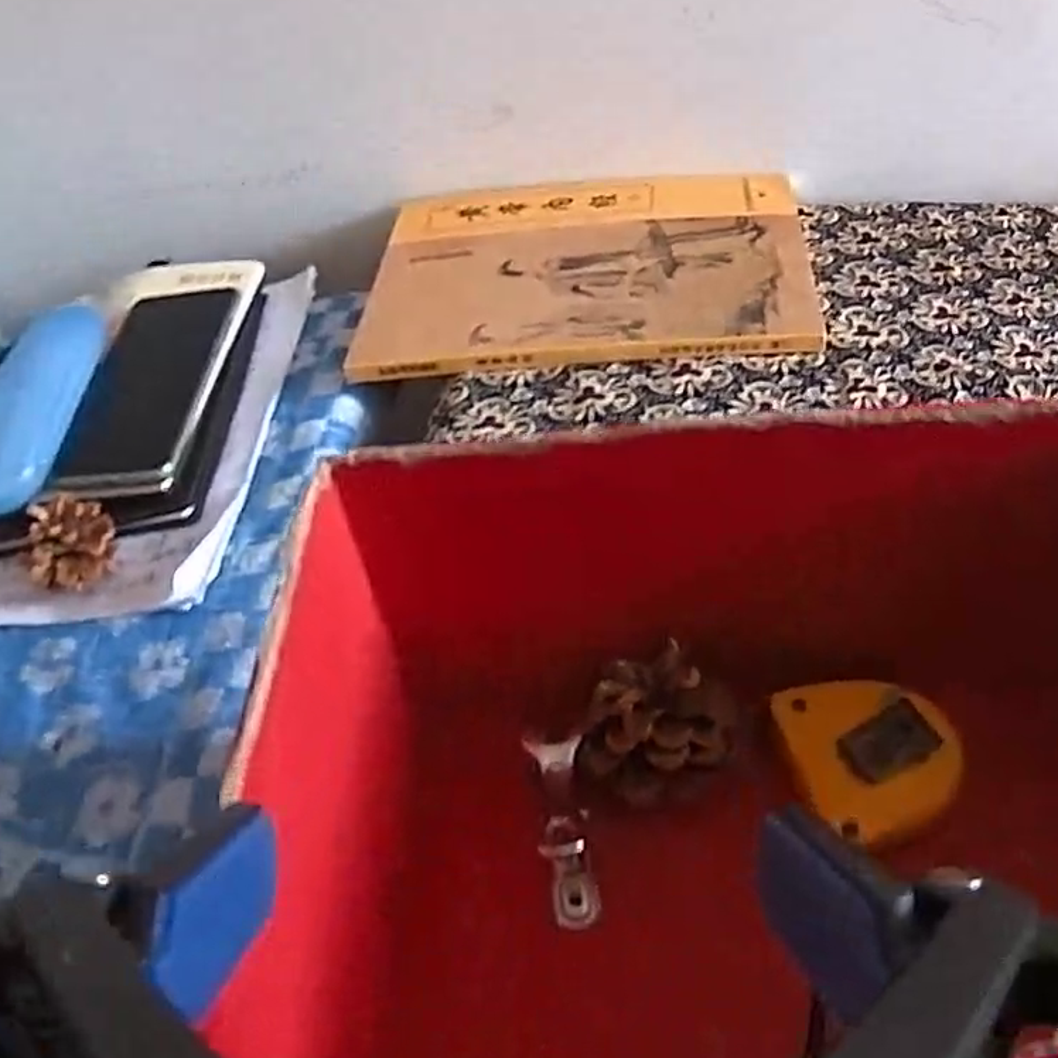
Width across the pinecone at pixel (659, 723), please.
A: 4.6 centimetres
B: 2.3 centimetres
A
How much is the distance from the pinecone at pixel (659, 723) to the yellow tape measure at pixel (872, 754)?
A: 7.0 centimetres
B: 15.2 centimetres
A
